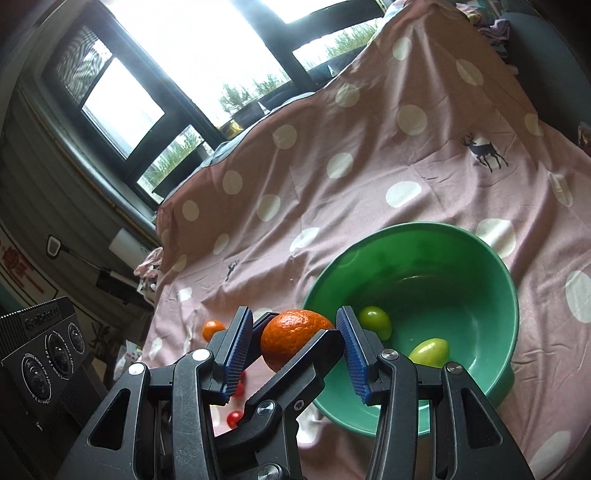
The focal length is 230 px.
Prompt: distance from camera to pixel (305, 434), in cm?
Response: 18.6 centimetres.

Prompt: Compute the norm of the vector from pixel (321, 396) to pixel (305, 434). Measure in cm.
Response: 7.4 centimetres.

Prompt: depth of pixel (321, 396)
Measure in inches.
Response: 6.5 inches.

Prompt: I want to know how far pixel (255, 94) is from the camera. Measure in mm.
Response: 1056 millimetres.

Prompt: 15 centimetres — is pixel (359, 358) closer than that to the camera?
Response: Yes.

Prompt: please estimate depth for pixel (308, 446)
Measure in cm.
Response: 16.4 centimetres.

